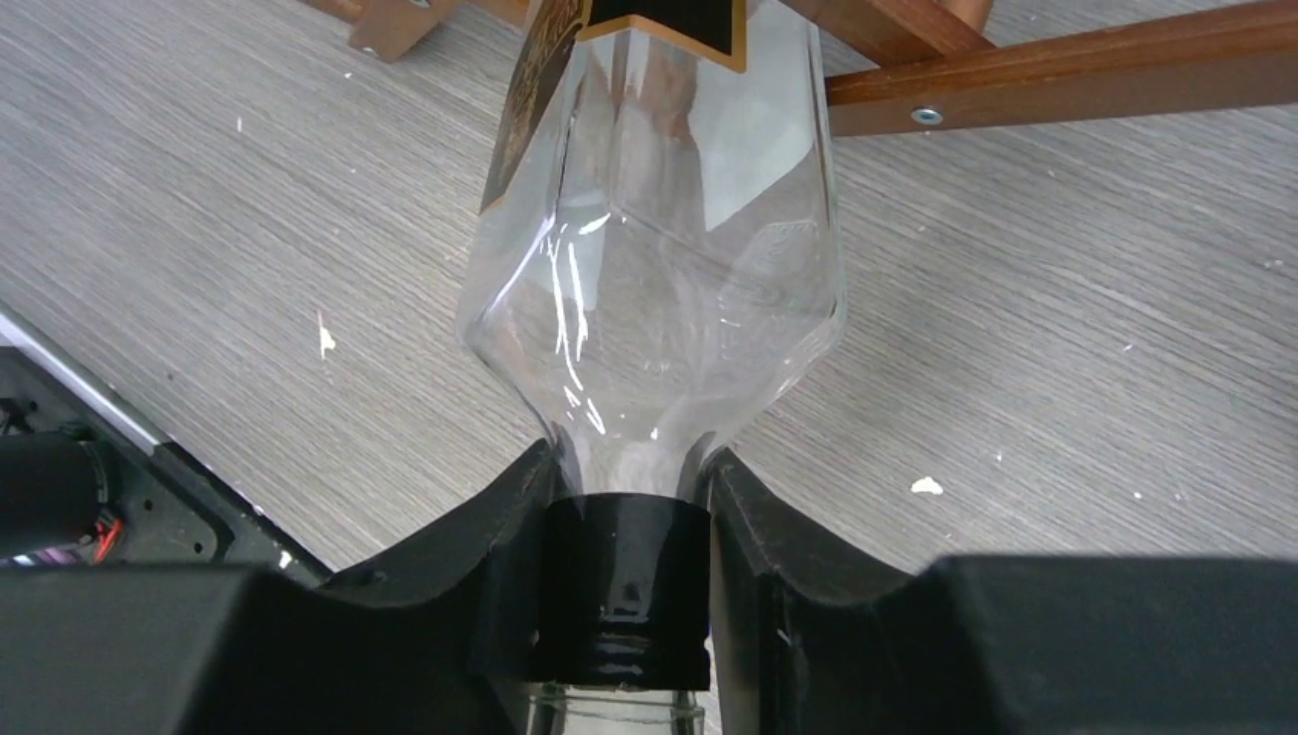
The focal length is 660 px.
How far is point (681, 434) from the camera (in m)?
0.121
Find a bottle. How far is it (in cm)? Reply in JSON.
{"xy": [651, 313], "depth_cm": 12.1}
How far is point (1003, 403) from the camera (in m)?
0.238
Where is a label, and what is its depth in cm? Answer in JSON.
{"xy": [556, 34], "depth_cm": 13.2}
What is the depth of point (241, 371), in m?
0.341
